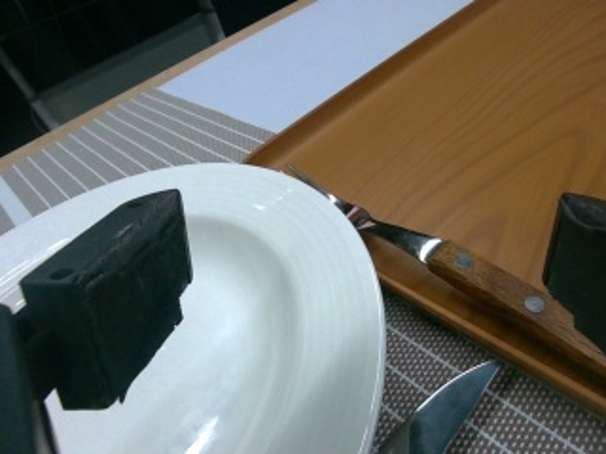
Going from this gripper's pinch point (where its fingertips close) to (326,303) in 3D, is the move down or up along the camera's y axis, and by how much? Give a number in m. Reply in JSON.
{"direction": "down", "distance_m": 0.019}

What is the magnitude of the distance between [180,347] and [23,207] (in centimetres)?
21.4

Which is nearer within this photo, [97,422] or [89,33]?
[97,422]

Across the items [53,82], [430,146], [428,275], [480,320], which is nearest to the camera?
[480,320]

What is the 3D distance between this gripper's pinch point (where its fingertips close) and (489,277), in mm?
51

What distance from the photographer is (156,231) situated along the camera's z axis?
86 mm

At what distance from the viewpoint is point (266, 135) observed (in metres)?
0.294

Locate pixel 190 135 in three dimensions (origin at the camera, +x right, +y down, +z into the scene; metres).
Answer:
(-0.086, -0.071, 0.326)

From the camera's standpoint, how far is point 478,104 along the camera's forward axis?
24.4cm

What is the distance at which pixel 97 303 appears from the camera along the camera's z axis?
0.225 ft

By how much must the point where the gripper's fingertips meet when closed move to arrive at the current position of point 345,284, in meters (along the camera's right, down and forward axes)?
(-0.006, 0.013, 0.026)

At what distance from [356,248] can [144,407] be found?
9.6 cm

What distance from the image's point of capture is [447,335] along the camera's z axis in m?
0.148

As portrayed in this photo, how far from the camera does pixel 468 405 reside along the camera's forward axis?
121 millimetres

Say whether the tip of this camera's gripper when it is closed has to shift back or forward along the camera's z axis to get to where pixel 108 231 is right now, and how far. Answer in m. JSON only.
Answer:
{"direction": "back", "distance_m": 0.031}

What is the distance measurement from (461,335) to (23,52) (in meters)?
1.766

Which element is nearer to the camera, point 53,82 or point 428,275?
point 428,275

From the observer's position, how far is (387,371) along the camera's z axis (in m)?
0.144

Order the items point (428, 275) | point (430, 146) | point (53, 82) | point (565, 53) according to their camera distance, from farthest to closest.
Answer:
point (53, 82)
point (565, 53)
point (430, 146)
point (428, 275)

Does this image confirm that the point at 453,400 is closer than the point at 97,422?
Yes

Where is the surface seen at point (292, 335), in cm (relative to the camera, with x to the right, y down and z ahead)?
(-0.3, 3.7, 13.9)

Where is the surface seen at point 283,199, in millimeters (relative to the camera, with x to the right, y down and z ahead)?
(-8, -12, 178)

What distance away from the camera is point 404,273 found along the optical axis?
0.545 feet

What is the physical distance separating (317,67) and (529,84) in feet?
0.593

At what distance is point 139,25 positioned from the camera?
1.720 m

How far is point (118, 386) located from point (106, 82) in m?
1.858

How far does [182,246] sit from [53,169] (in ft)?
0.998
